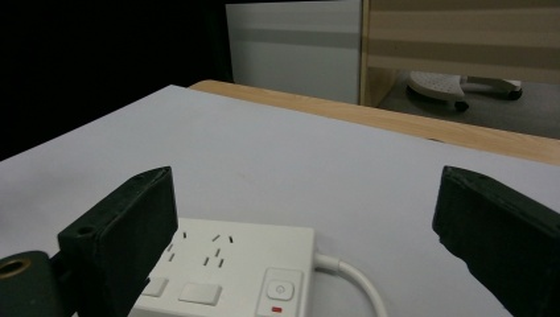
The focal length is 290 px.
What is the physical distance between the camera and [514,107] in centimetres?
152.9

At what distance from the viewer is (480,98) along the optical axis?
1662mm

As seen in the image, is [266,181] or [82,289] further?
[266,181]

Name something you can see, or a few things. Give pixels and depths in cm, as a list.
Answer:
- strip (227, 278): 21.4 cm

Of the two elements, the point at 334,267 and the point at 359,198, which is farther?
the point at 359,198

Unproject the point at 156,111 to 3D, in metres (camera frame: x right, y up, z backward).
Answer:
(-0.236, 0.089, -0.549)

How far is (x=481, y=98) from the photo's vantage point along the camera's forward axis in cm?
166.0

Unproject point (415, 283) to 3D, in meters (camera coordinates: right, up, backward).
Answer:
(0.104, -0.096, -0.219)

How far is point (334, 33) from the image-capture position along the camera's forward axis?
1.420 metres

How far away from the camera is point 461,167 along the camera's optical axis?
0.322 metres

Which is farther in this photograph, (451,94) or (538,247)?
(451,94)

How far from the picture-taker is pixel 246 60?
1728 mm

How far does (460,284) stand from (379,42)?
136.2cm

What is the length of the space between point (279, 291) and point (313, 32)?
1.471 m

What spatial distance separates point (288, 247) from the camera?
0.230m

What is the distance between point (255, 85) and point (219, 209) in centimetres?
156.7

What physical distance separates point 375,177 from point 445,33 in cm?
121.5

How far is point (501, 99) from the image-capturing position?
1615mm
